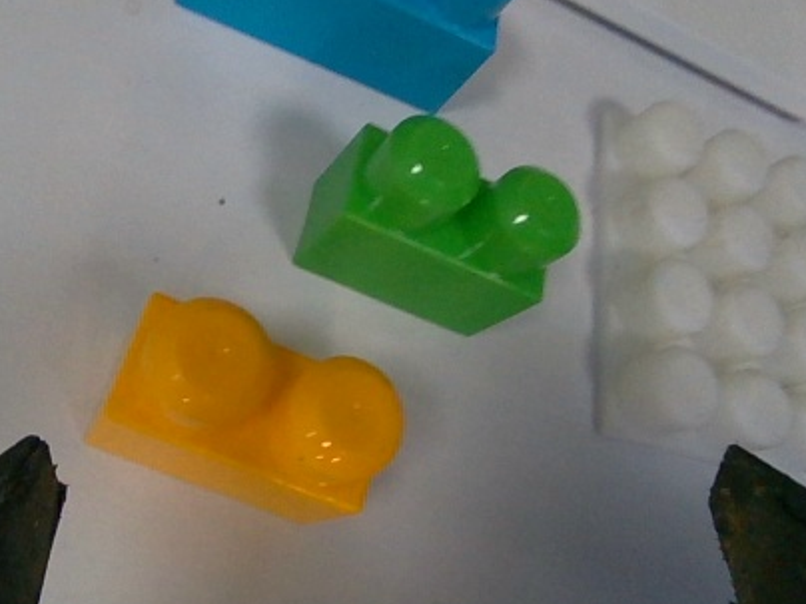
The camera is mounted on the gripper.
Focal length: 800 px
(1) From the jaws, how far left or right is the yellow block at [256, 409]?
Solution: left 2 cm
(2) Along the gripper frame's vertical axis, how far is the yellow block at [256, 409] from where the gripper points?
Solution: down 3 cm
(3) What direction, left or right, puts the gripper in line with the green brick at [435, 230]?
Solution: right
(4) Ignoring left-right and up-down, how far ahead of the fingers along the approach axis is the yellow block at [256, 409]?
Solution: 6 cm
